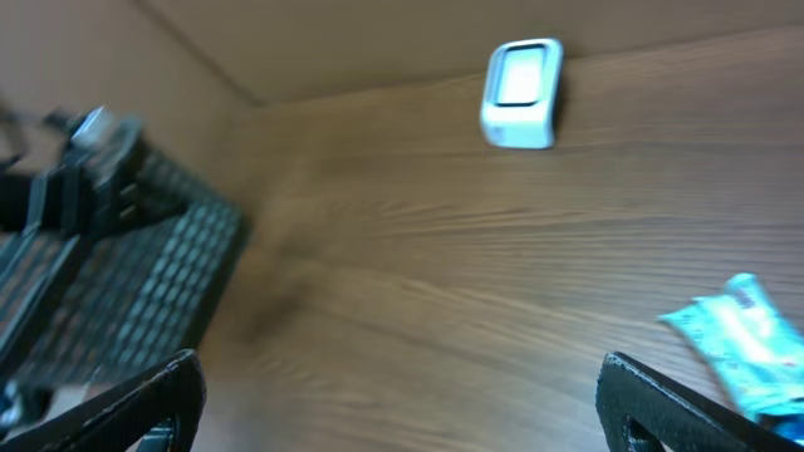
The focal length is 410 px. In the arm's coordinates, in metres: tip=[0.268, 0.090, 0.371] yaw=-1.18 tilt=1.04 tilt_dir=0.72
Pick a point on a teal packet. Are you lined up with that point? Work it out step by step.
Teal packet: at (735, 328)
Spot straight below the gripper: (591, 442)
Error right in the picture ≈ 0.135 m
Error up in the picture ≈ 0.082 m
Picture right, in the arm's axes = (cos(yaw), sin(yaw)) = (cos(-1.18), sin(-1.18)) = (0.381, -0.925)
Picture up, in the arm's axes = (-sin(yaw), cos(yaw)) = (0.925, 0.381)
Move = error right × picture right + error up × picture up = 0.135 × (0.381, -0.925) + 0.082 × (0.925, 0.381) = (0.127, -0.094) m
Target = tip + move = (0.268, 0.090) + (0.127, -0.094) = (0.395, -0.004) m
Distance to move = √(0.127² + (-0.094)²) = 0.158 m
Lined up (within 0.02 m)? 0.158 ≥ 0.02, so no
